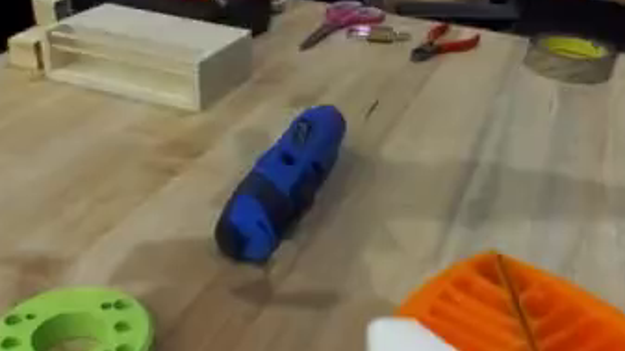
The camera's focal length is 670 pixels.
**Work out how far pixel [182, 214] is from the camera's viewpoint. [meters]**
approximately 0.511 m

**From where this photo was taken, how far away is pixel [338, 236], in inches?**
approximately 19.5 in

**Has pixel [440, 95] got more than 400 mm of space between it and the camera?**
yes

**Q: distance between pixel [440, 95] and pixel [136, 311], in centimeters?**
approximately 46.3 cm

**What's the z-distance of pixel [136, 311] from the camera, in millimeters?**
approximately 384 mm

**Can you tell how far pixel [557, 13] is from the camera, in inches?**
approximately 89.5 in

